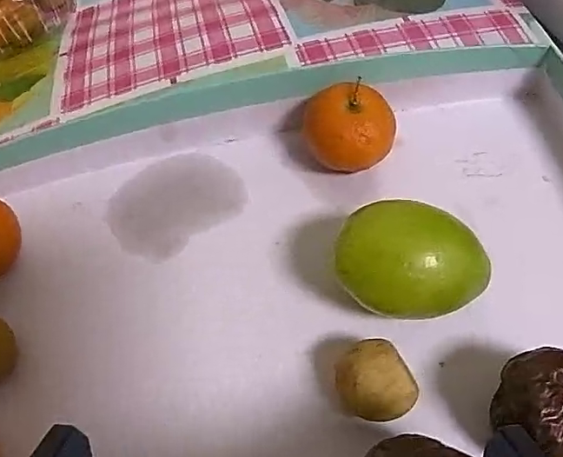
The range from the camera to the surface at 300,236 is 201 mm.
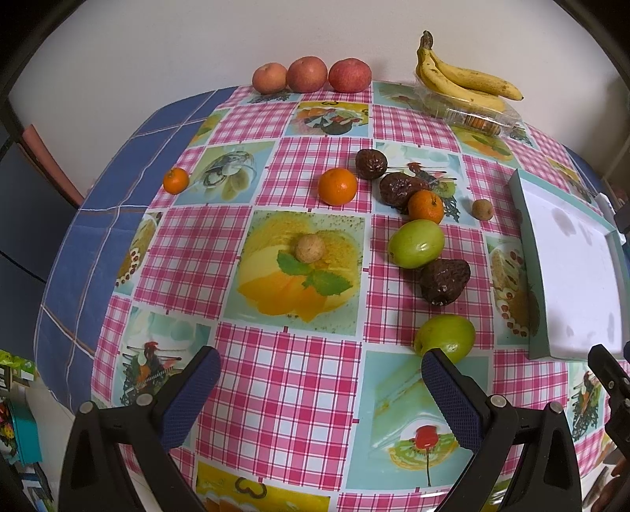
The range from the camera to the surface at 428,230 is 178 mm.
